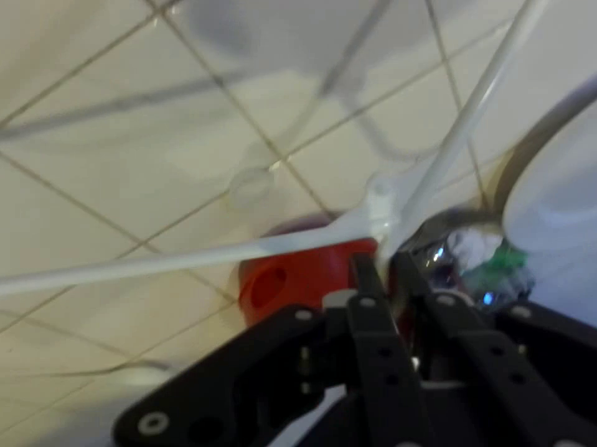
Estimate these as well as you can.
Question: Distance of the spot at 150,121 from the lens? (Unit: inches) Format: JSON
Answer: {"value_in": 9.4}

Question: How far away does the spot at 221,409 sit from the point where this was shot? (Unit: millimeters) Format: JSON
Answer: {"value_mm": 88}

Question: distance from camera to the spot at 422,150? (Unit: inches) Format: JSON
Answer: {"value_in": 12.3}

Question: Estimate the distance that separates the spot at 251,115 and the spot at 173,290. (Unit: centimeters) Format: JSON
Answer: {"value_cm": 16.7}

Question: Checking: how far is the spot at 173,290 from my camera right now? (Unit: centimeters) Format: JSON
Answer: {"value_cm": 35.6}

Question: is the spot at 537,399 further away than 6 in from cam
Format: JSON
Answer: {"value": false}

